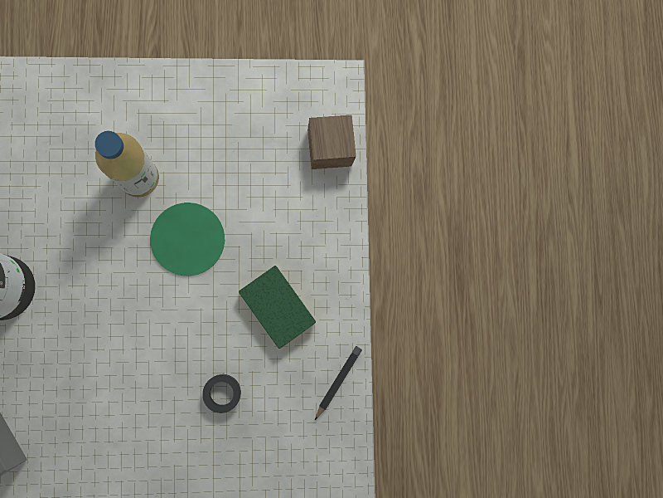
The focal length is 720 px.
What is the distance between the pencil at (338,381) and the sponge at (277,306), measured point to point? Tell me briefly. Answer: Best guess: 13.3 centimetres.
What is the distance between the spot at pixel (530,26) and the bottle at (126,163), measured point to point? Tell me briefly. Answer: Best guess: 128.3 centimetres.
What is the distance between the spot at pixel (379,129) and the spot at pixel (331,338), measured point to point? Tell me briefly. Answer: Best guess: 85.6 centimetres.
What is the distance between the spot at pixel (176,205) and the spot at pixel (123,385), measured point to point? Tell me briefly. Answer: Best guess: 25.5 centimetres.
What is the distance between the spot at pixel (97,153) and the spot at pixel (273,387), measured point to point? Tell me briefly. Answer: Best guess: 38.5 centimetres.
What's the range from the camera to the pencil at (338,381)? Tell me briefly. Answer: Roughly 97.8 centimetres from the viewpoint.
